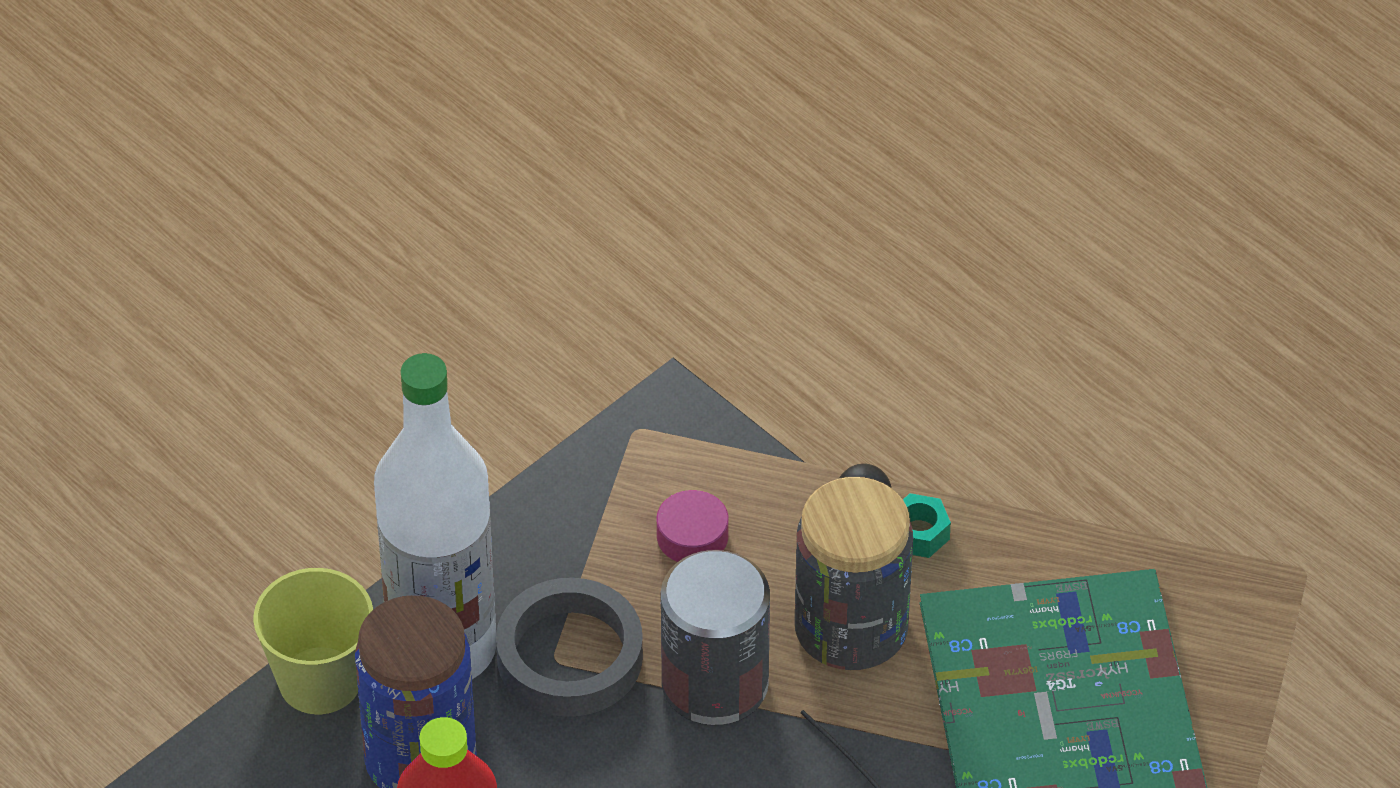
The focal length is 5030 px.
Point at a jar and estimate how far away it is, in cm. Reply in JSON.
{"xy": [410, 681], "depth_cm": 330.6}
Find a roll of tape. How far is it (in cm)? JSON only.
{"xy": [578, 691], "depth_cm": 344.3}
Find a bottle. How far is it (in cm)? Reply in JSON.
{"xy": [437, 511], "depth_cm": 332.7}
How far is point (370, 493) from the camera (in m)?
4.631
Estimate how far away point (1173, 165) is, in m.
4.882
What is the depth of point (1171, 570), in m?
3.538
